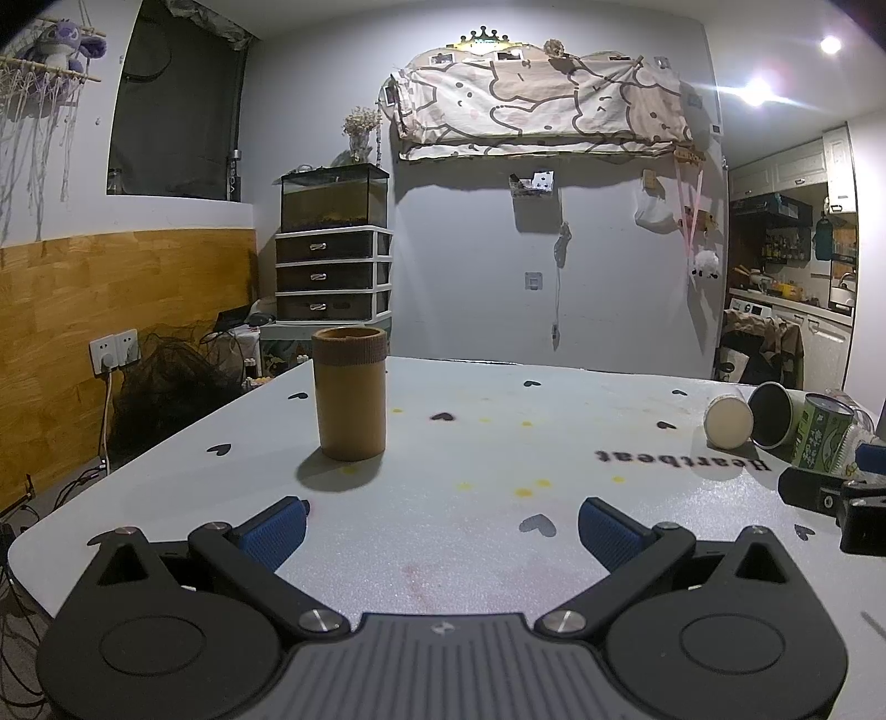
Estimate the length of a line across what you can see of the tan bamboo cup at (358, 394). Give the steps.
Physical size ≈ 6.6 cm
Edges: (315, 394), (385, 394)
Size in the image = 385 - 315 = 70 px
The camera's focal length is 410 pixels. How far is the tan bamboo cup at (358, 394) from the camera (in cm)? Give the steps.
Depth = focal length * physical size / size in the image = 410 * 6.6 / 70 = 38.7 cm
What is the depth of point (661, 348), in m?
1.201
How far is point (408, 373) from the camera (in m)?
0.672
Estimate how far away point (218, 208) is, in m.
1.133
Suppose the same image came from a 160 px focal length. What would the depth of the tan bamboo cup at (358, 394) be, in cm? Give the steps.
Depth = focal length * physical size / size in the image = 160 * 6.6 / 70 = 15.1 cm
